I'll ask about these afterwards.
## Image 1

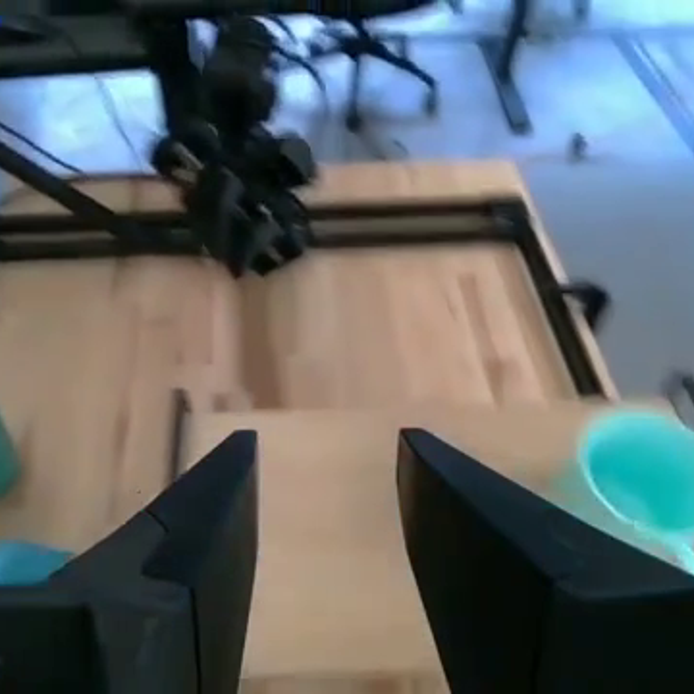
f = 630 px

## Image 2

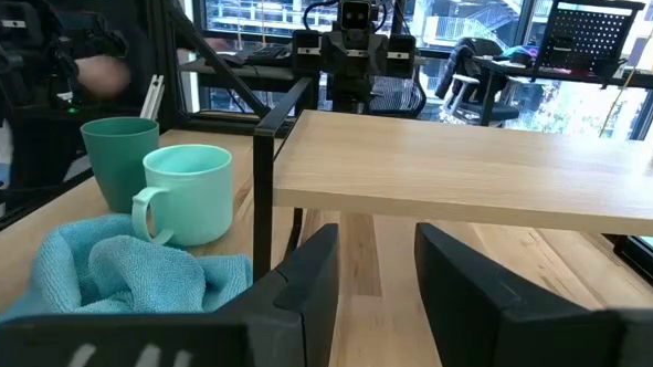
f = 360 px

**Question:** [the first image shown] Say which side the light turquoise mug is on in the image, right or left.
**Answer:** right

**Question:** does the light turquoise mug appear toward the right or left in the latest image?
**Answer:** left

